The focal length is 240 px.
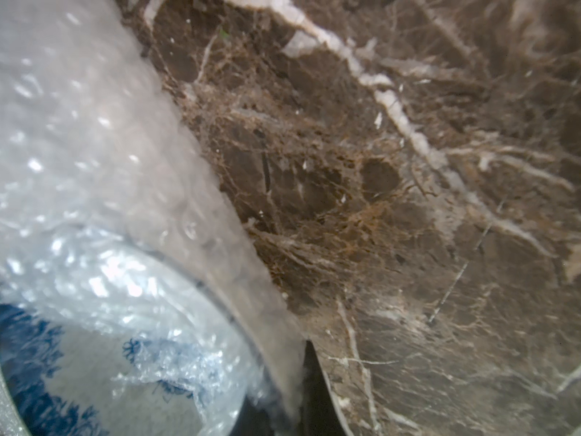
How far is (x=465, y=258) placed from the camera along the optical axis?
0.107m

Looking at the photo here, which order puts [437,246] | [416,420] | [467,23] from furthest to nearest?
[416,420] → [437,246] → [467,23]

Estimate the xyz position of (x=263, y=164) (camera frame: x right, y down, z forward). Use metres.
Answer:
(-0.012, -0.023, 0.111)

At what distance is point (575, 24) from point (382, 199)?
3.11 inches

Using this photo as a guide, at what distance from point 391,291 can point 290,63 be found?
10.4 centimetres

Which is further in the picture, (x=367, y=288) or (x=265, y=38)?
(x=367, y=288)

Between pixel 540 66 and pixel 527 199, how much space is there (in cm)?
4.4

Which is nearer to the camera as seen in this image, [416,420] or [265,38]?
[265,38]

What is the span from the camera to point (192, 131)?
112 millimetres

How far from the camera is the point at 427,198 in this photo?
10.3 cm

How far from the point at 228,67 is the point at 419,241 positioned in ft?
0.354

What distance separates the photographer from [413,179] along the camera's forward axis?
0.334ft

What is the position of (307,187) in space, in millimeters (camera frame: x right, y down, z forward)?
(7, -13, 110)

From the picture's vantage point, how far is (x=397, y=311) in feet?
0.388

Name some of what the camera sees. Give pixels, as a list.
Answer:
- bowl [90, 378]

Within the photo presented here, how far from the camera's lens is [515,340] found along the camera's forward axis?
11.2 centimetres

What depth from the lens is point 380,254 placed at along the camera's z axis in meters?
0.113

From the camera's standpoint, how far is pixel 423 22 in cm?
8.8
